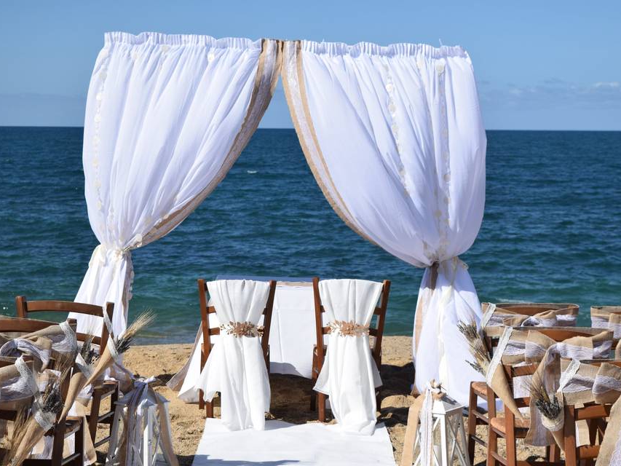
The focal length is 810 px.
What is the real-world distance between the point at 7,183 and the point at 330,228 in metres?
13.2

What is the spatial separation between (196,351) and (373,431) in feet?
4.32

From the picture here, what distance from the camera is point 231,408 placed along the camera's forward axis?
4852 mm

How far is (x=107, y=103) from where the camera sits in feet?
17.2

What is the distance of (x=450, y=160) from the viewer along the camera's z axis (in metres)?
5.31

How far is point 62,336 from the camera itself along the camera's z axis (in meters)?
3.28

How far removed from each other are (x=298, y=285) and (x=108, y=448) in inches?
92.8

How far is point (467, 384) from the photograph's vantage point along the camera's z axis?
5.24 meters

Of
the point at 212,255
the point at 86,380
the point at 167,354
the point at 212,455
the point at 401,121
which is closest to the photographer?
the point at 86,380

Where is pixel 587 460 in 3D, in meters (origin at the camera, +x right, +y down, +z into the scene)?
(1.22, 1.00, 3.55)

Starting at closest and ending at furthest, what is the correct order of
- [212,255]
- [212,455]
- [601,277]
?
[212,455], [601,277], [212,255]

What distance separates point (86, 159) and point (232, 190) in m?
24.3

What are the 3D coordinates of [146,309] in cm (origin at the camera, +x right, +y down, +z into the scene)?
(-212, 99, 1042)

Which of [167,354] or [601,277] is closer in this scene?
[167,354]

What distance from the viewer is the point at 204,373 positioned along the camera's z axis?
4.98 metres

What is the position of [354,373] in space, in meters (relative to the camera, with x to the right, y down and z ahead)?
(0.26, 0.85, 4.87)

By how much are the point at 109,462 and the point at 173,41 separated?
9.26 feet

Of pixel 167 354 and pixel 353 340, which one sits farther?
pixel 167 354

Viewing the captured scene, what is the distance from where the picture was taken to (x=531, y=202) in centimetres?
2578

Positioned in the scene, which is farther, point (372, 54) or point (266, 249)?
point (266, 249)

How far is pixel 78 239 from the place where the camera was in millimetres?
18518

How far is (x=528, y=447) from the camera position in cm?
463

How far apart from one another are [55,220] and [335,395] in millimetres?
17508
